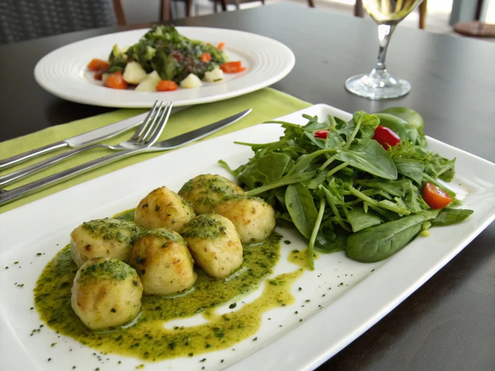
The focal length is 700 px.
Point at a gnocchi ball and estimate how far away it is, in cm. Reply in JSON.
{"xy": [103, 240], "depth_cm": 44.1}
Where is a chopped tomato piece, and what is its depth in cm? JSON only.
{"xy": [435, 196], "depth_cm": 48.8}
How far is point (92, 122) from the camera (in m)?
0.635
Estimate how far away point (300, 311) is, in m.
0.427
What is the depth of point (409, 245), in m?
0.456
